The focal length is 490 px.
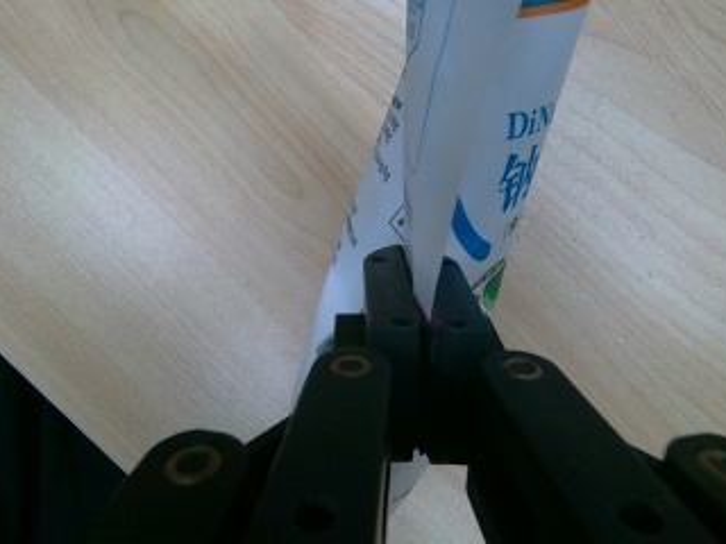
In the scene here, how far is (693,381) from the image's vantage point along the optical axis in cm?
19.4

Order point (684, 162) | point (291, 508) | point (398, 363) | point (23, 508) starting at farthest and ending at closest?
1. point (23, 508)
2. point (684, 162)
3. point (398, 363)
4. point (291, 508)

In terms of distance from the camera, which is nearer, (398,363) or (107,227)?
(398,363)

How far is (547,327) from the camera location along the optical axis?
0.195 meters

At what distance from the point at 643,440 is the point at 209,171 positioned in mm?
205

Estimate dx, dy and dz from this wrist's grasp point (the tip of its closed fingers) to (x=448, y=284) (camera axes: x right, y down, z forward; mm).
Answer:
(7, -6, -17)

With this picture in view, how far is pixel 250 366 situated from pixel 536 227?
12.7cm

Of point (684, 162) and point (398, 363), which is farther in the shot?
point (684, 162)

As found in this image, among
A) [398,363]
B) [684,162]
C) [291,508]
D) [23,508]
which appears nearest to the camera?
[291,508]

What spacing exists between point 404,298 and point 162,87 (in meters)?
0.160

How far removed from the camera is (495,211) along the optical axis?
11.1 centimetres

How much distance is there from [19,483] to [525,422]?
0.869 feet

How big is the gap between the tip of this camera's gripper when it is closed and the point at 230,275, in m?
0.108

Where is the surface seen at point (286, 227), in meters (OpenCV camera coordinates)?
(-0.030, -0.018, 0.198)

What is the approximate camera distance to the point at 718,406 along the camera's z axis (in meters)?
0.194

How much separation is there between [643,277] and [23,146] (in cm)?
25.5

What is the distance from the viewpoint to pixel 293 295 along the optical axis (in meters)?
0.199

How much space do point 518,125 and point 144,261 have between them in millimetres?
160

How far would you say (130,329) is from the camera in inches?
7.93

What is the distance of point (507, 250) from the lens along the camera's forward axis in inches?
5.09

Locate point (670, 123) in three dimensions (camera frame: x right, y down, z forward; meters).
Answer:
(0.120, -0.058, 0.190)

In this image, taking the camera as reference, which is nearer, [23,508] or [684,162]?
[684,162]

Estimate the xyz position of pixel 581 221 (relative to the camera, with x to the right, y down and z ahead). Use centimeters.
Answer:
(8.6, -2.0, 19.3)

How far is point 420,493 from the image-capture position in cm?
20.0

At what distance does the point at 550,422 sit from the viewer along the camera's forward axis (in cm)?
6.2

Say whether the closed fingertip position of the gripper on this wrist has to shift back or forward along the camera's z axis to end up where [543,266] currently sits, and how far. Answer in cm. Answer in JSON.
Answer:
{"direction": "forward", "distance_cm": 8.2}

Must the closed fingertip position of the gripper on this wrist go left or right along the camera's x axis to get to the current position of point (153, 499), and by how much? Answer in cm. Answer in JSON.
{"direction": "left", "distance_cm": 3.2}
